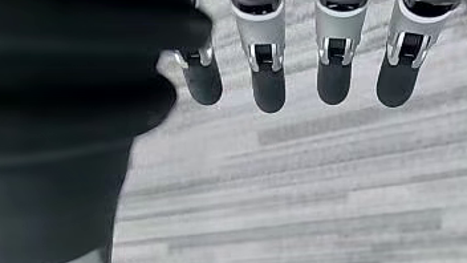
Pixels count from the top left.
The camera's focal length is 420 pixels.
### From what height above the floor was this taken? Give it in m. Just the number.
0.670

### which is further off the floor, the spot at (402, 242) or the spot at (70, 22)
spot at (70, 22)

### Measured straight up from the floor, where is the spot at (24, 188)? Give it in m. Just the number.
0.621

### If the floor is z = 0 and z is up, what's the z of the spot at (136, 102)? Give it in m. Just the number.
0.615

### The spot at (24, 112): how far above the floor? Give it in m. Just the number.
0.631

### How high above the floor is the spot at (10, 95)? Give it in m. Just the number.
0.633

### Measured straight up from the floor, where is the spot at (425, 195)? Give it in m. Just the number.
0.000

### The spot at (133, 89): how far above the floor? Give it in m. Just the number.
0.616

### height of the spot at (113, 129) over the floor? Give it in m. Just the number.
0.616

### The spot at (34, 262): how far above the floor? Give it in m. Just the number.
0.608

